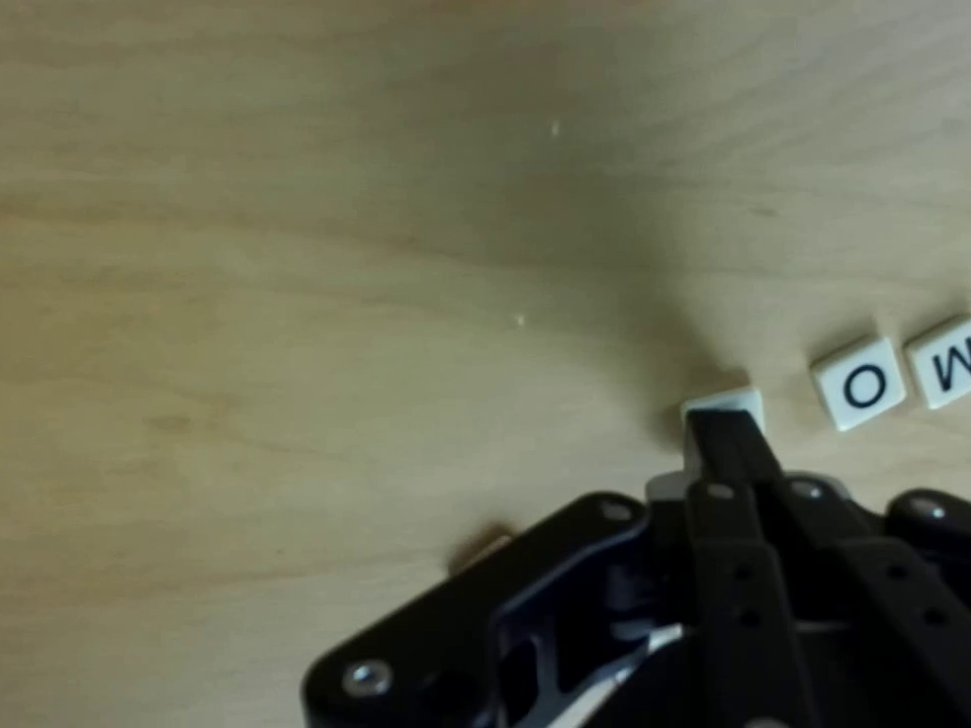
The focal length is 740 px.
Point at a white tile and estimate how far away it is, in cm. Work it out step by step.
Position in the image: (857, 375)
Edge pixels: (823, 401), (897, 364)
Apparent size = √((897 − 823)² + (401 − 364)²) = 83 px
Real size ≈ 2.0 cm
Distance from the camera = focal length × real size ÷ apparent size = 740 × 2.0 ÷ 83 = 17.8 cm
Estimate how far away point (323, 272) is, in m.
0.15
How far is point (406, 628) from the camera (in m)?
0.09
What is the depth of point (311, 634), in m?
0.18
